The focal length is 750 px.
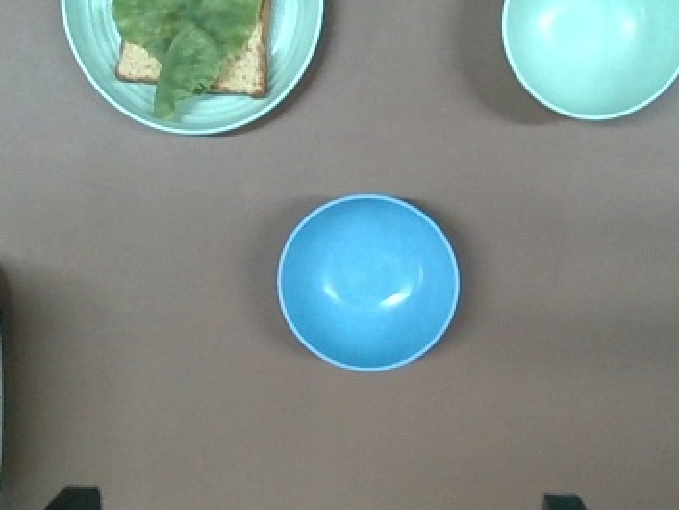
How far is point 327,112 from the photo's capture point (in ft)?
1.947

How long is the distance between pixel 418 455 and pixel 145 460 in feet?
0.774

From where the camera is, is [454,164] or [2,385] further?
[2,385]

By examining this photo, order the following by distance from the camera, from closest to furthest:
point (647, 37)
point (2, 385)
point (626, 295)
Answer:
point (647, 37) < point (626, 295) < point (2, 385)

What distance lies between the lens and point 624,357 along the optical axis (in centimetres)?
60.4

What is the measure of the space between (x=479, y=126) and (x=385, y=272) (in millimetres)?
138

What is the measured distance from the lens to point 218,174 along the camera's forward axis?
0.608 m

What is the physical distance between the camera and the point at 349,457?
0.637 metres

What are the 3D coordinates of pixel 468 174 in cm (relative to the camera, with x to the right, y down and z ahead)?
(10.3, -6.5, 59.2)

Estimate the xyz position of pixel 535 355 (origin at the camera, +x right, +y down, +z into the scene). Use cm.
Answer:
(16.2, 8.2, 61.0)

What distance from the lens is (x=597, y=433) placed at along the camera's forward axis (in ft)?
2.020

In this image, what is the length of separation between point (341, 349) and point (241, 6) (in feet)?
0.882

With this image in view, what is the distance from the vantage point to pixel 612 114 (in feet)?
1.715

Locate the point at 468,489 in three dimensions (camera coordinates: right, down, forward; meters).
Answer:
(0.110, 0.200, 0.633)

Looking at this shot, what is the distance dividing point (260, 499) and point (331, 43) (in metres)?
0.388

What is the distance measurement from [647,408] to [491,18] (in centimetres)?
34.3

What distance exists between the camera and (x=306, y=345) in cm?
62.6

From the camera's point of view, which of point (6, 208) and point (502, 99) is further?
point (6, 208)

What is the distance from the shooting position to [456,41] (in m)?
0.576

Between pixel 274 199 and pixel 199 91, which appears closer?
pixel 199 91

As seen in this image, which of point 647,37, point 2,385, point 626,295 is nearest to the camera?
point 647,37

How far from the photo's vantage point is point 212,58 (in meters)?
0.553

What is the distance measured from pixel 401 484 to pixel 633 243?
27.9 centimetres
